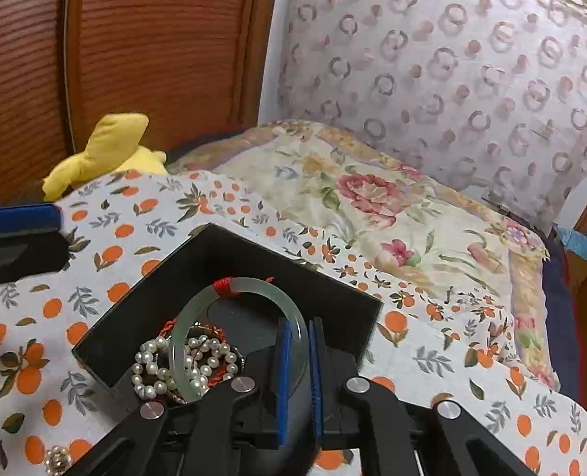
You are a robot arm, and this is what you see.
Which object has the greater depth, the spot at x=297, y=252 or the spot at x=156, y=416?
Answer:
The spot at x=297, y=252, by depth.
Which object has the greater depth, the spot at x=151, y=30 or the spot at x=526, y=169?
Answer:
The spot at x=526, y=169, by depth.
Which object has the greater depth, the spot at x=431, y=416 or the spot at x=161, y=155?
Answer:
The spot at x=161, y=155, by depth.
